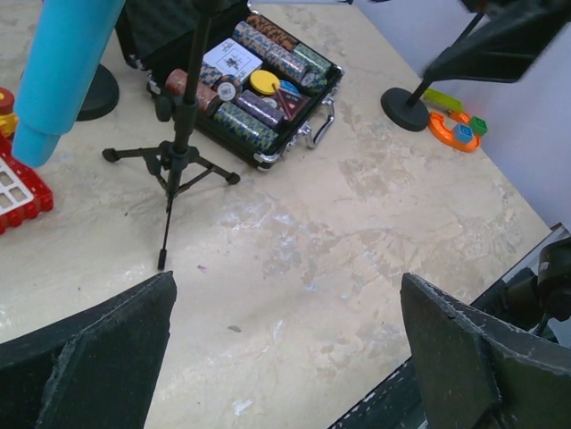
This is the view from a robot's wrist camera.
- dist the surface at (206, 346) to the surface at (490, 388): 0.370 m
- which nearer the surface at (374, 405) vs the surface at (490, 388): The surface at (490, 388)
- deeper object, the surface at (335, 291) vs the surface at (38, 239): The surface at (335, 291)
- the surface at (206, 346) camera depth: 0.408 m
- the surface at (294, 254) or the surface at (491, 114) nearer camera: The surface at (294, 254)
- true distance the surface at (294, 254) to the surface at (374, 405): 0.203 m
